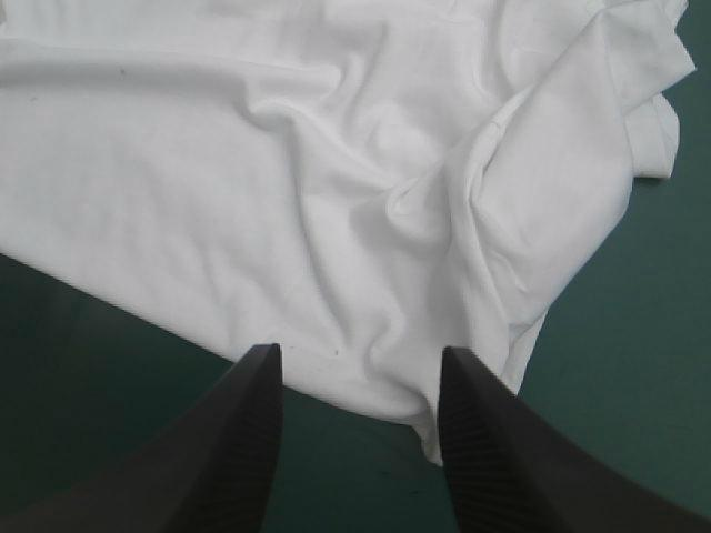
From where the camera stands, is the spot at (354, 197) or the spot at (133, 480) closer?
spot at (133, 480)
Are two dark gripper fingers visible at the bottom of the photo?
Yes, two dark gripper fingers are visible there.
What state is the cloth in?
It is loosely spread out and wrinkled, with some parts folded over.
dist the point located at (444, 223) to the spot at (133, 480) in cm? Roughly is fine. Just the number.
24
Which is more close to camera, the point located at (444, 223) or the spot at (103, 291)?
point located at (444, 223)
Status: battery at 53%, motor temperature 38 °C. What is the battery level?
53%
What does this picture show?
A piece of white fabric lies on a dark green surface.
